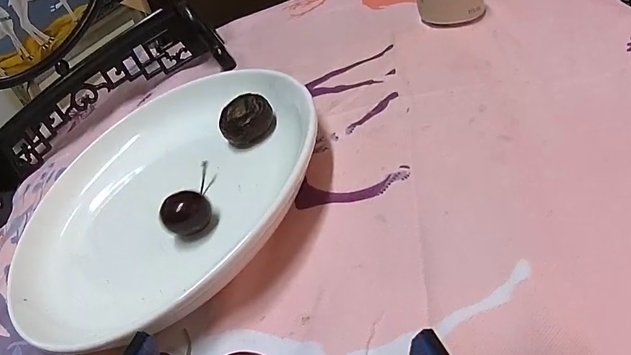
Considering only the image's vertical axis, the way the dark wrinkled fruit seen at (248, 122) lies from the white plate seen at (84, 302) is up.
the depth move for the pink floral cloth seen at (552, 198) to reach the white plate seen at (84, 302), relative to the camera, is farther
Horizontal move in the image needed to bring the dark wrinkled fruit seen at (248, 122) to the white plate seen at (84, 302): left.
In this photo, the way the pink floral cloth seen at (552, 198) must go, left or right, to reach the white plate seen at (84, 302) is left.
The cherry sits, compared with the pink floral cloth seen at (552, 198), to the left in the photo.
